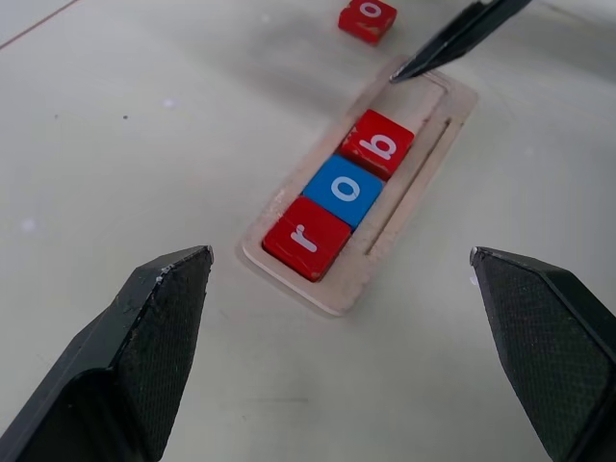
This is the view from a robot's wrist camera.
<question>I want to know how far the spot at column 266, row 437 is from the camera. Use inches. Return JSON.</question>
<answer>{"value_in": 5.8}</answer>
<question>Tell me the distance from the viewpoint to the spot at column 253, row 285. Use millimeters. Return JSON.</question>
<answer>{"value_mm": 174}</answer>
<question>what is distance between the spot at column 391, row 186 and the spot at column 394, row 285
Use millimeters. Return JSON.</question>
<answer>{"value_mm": 53}</answer>
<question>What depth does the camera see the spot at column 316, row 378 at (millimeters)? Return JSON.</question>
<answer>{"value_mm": 160}</answer>
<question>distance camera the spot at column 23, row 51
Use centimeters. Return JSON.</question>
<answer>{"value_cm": 21.2}</answer>
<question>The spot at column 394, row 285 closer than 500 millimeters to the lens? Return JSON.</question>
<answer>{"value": true}</answer>
